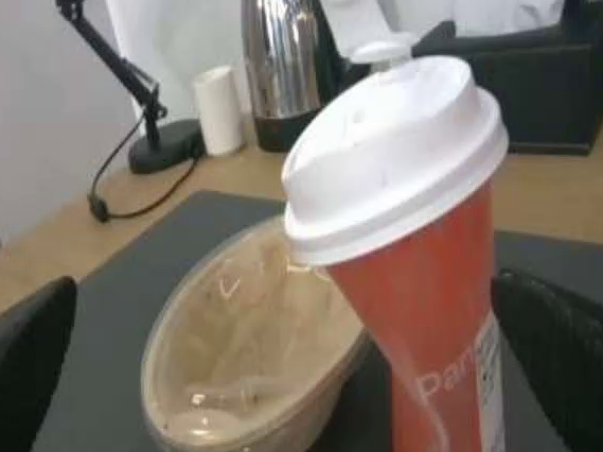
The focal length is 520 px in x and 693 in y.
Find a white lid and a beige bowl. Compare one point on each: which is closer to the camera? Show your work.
White lid: at (400, 150), depth ≈ 15.6 cm
Beige bowl: at (255, 343), depth ≈ 40.2 cm
Compare the depths: 15.6 < 40.2
Closer: white lid
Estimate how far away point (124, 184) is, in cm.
89.7
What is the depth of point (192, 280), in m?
0.402
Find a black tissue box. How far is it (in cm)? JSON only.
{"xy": [548, 77], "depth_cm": 54.1}
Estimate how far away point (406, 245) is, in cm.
15.7
